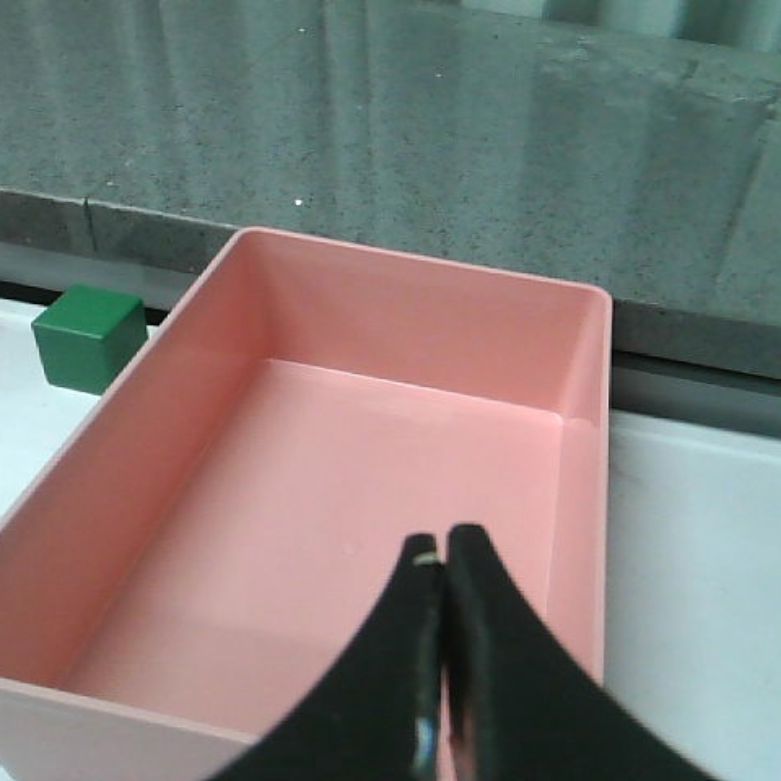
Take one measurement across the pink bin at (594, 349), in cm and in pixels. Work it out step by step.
True size ~ 24.7 cm
Opposite edges: (15, 504), (606, 504)
Apparent size = 606 - 15 = 591 px
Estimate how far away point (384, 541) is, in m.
0.448
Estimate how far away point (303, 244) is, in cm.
50.7
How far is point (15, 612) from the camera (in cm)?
32.7
